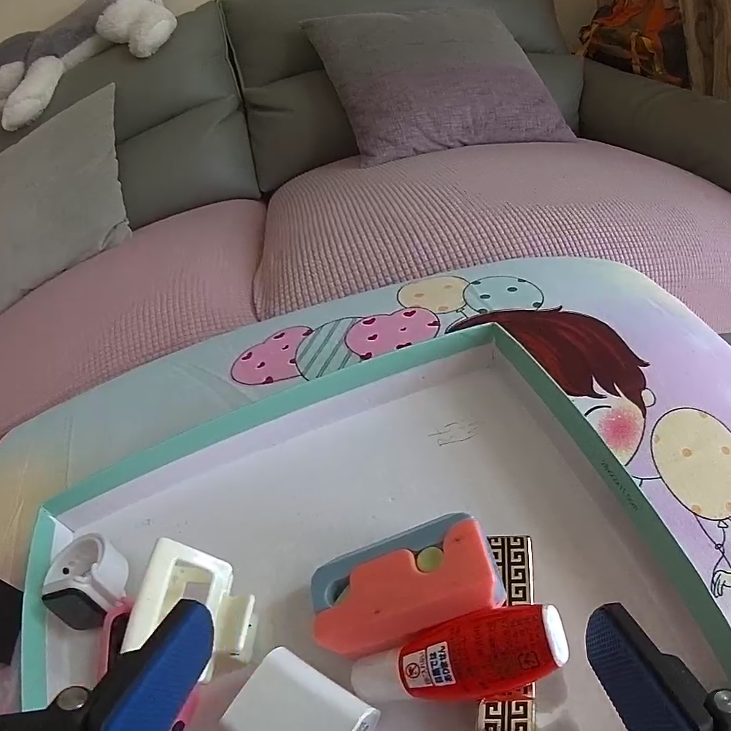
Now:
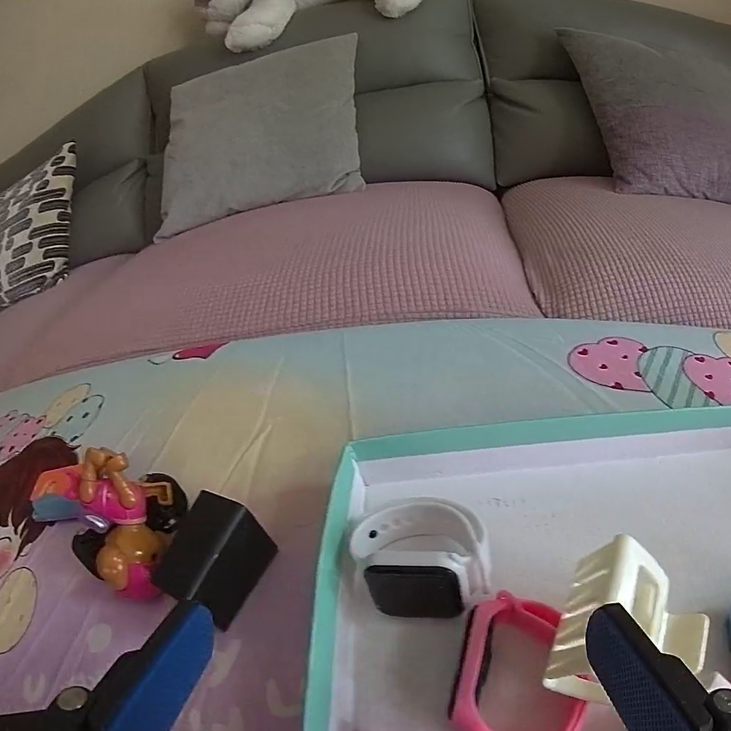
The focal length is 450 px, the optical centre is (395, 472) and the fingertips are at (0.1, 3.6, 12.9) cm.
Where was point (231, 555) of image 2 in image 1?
out of view
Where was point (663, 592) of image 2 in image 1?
[221, 579]
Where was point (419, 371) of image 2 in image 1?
[116, 420]
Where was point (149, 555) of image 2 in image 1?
out of view
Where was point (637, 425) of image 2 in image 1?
[265, 413]
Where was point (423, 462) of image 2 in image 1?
[99, 503]
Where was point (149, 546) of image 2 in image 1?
out of view
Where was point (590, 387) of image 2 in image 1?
[242, 390]
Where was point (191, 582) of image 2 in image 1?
out of view
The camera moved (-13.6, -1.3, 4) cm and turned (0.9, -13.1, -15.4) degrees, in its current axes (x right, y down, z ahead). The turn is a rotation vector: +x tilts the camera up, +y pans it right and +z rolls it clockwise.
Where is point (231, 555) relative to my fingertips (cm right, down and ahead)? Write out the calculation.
Same point in image 1: out of view, so can't triangulate
Depth ~ 18.2 cm
Right of the camera ~ -7.0 cm
Down from the camera ~ 3.5 cm
Offset = (right, down, depth) - fingertips = (-7.0, 3.5, 18.2) - (0.1, 3.6, 12.9) = (-7.1, -0.1, 5.3) cm
Between the fingers? no
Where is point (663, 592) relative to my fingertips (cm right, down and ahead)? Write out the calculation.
Same point in image 1: (221, 579)
Lens distortion: too large to triangulate
Depth ~ 13.5 cm
Right of the camera ~ 9.5 cm
Down from the camera ~ 4.2 cm
Offset = (right, down, depth) - fingertips = (9.5, 4.2, 13.5) - (0.1, 3.6, 12.9) = (9.4, 0.6, 0.6) cm
Between the fingers? no
